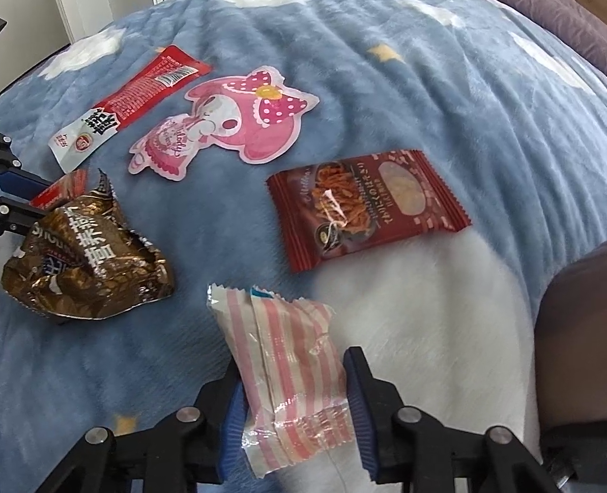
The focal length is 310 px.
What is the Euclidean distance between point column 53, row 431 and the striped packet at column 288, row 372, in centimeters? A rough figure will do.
12 cm.

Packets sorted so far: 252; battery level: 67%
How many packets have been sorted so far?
252 packets

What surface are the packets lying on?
They are lying on a soft blue blanket with white and yellow patterns.

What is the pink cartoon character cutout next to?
It is next to a narrow red and white packet.

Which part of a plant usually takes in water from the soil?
The roots

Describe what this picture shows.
A black gripper is around a pink and white striped packet on a blue blanket, with a few other wrapped packets and a pink cartoon character cutout lying nearby.

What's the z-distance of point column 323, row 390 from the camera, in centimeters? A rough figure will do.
10 cm.

